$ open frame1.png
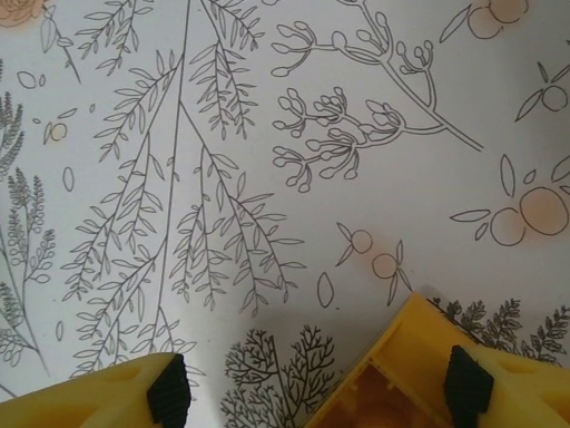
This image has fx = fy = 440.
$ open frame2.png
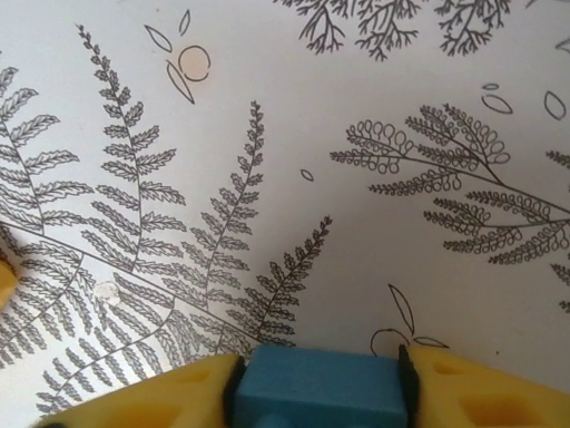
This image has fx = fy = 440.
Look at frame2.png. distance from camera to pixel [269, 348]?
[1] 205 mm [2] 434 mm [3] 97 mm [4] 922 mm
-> 3
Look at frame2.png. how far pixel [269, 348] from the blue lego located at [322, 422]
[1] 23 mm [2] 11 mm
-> 1
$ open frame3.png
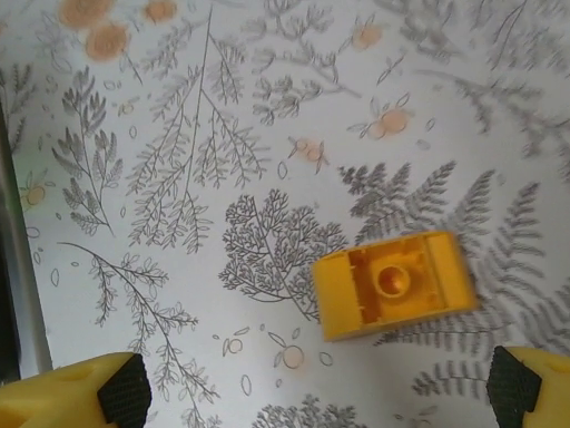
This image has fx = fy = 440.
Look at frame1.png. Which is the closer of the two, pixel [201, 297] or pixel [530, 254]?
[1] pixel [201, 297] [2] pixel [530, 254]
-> 2
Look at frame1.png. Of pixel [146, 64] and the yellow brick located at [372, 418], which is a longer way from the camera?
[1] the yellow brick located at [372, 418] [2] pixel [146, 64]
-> 2
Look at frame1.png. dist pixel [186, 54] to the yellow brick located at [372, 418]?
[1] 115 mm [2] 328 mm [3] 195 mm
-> 1
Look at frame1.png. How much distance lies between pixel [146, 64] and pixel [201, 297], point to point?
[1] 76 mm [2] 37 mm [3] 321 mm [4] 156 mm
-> 1
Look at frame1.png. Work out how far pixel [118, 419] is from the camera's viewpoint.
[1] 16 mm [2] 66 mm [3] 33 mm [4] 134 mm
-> 2
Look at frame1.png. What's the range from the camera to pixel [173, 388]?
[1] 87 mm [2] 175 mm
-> 1
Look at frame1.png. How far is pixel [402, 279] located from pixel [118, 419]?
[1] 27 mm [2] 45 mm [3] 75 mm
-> 3
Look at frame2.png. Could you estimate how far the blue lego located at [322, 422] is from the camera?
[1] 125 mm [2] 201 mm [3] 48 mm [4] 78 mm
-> 4
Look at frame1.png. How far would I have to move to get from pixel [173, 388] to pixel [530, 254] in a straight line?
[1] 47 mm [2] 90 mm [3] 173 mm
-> 2
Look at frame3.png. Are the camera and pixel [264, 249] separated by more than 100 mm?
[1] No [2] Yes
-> 2
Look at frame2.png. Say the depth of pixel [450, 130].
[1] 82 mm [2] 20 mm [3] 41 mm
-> 1
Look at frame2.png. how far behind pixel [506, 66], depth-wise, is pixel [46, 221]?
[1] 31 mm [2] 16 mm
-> 1
